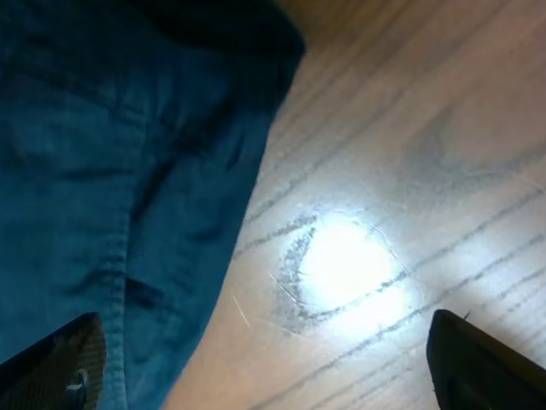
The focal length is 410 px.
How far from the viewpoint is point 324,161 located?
179 millimetres

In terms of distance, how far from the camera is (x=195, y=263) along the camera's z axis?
0.640ft

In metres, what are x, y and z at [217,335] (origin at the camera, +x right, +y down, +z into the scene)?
(-0.030, 0.069, 0.217)

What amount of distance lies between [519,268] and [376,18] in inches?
5.16

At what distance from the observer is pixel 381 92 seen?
0.167m

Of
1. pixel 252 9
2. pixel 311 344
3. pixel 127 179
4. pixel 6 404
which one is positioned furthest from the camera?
pixel 311 344

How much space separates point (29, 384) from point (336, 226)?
14.2 cm

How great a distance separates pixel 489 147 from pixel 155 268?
15.9cm

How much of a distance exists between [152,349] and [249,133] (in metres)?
0.126

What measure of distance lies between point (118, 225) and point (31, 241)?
0.047 m

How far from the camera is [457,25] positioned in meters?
0.156

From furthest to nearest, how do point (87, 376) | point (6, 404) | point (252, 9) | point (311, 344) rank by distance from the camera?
point (311, 344), point (252, 9), point (87, 376), point (6, 404)

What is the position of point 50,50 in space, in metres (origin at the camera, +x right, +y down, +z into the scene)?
(-0.091, -0.063, 0.162)

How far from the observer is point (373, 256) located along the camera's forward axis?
19.4 centimetres

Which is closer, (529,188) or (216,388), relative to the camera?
(529,188)

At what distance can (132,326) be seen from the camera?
208mm

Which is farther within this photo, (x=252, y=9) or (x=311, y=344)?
(x=311, y=344)

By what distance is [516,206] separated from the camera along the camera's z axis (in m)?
0.180

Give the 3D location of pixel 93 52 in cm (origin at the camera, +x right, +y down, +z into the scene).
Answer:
(-7.3, -6.2, 16.1)

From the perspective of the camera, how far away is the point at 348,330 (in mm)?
210

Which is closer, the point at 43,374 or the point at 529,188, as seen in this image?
the point at 43,374

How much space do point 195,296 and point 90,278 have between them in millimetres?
53

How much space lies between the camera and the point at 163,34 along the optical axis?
0.517 feet
